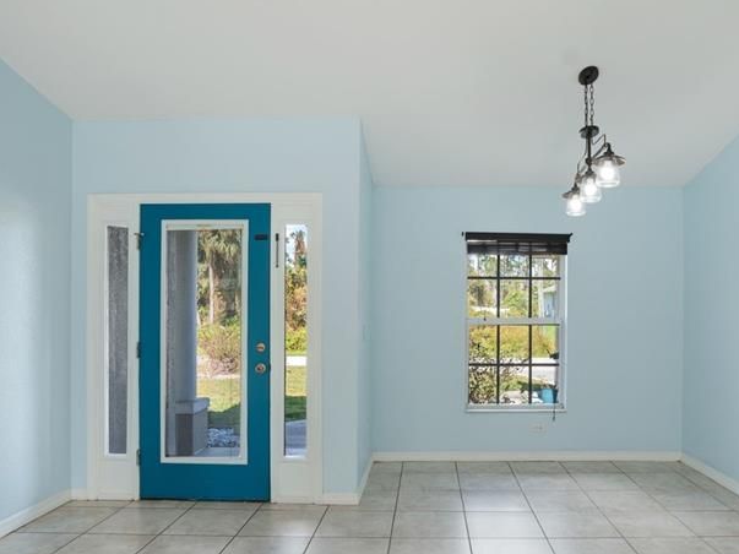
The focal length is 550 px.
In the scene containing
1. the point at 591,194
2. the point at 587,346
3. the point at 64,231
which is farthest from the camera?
the point at 587,346

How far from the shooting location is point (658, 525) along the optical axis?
10.6 ft

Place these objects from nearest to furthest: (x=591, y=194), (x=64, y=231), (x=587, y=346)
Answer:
(x=591, y=194) → (x=64, y=231) → (x=587, y=346)

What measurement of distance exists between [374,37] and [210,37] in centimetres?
93

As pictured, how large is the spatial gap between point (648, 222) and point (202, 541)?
4456 mm

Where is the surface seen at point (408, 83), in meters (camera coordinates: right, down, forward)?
(0.28, -1.24, 3.66)

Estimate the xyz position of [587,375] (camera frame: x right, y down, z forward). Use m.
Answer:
(2.04, 0.92, 4.86)

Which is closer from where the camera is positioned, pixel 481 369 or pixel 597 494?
pixel 597 494

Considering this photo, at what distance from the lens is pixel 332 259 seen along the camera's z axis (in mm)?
3937

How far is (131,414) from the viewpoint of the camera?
4054 millimetres

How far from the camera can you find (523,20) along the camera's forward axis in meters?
3.02

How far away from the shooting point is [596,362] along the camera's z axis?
4.87 metres

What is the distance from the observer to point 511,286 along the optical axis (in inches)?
201

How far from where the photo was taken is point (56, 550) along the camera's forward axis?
3.17 m

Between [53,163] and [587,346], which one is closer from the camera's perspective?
[53,163]

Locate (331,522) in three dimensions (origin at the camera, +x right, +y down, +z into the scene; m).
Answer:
(-0.23, 1.58, 3.46)

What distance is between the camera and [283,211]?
13.2ft

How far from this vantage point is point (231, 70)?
3601 millimetres

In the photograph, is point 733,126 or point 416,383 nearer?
point 733,126

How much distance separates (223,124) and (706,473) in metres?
4.69

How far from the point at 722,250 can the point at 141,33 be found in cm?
432

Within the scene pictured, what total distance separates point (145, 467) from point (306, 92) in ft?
9.28

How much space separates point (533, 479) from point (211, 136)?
3591 mm
